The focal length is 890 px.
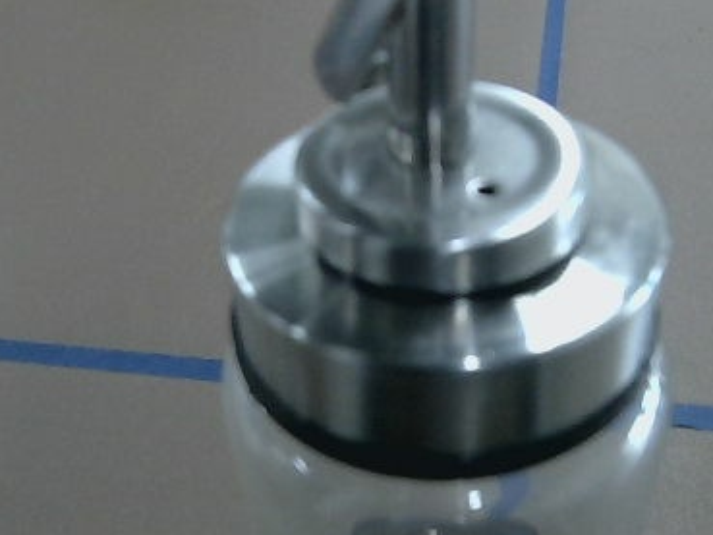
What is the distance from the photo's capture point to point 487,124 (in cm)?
10.3

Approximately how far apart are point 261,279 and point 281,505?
3.3cm

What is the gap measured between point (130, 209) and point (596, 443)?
314 mm

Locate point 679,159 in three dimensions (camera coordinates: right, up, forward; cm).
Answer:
(14.1, 4.7, 39.0)

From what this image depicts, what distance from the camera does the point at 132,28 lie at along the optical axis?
0.511 meters

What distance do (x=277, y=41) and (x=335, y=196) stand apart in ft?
1.356

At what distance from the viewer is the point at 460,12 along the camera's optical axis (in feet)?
0.292

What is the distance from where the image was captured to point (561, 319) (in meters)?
0.091

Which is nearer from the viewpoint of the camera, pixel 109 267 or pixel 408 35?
pixel 408 35

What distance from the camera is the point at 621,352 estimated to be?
95mm

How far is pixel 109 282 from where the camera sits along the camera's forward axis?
1.152ft

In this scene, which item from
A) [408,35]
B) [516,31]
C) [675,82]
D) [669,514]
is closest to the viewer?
[408,35]

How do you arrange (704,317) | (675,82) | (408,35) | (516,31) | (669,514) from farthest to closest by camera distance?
(516,31), (675,82), (704,317), (669,514), (408,35)

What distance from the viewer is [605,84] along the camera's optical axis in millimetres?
440

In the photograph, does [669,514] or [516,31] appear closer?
[669,514]

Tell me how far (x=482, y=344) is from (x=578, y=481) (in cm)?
2.8

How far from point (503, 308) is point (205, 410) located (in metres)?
0.222

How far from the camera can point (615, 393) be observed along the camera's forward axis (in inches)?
3.86

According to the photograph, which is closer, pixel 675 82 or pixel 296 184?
pixel 296 184

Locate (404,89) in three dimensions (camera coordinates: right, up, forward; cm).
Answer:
(0.5, 1.8, 9.4)

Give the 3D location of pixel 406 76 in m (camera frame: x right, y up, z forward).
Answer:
(0.005, 0.019, 0.093)

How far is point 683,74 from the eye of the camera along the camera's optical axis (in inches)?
17.41

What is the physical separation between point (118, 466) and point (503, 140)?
8.61 inches
